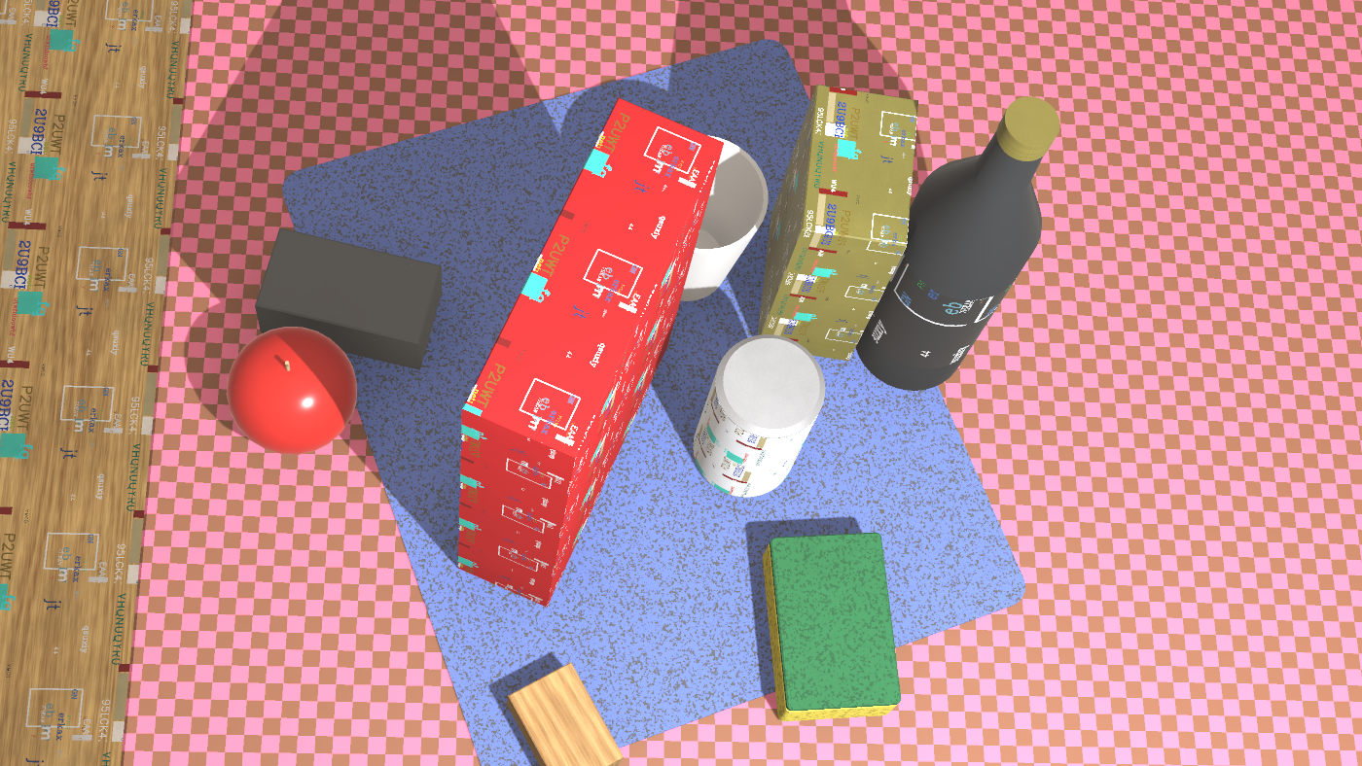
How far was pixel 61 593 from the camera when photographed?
6.905 feet

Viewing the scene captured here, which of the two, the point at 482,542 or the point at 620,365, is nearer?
the point at 620,365

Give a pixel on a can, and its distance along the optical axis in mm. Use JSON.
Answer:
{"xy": [758, 415], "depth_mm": 1174}

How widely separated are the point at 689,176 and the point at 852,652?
1.112 ft

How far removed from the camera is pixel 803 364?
118.9 cm

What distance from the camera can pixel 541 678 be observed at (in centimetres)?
120.0

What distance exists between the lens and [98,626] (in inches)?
82.53

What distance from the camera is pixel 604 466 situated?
1209 millimetres

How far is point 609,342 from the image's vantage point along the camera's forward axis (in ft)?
3.286

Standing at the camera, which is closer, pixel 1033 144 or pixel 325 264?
pixel 1033 144

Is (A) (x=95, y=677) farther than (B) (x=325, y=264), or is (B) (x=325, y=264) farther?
(A) (x=95, y=677)

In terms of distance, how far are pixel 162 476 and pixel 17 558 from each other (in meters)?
0.952

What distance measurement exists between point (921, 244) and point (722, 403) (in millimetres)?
149

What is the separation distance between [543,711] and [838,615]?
0.619 ft

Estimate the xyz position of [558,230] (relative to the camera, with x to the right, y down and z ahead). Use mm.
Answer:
(-62, -78, 1021)

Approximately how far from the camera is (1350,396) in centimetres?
136.1

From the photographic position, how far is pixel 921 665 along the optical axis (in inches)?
49.54

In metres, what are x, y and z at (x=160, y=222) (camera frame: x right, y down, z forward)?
(-0.592, -0.183, 2.269)
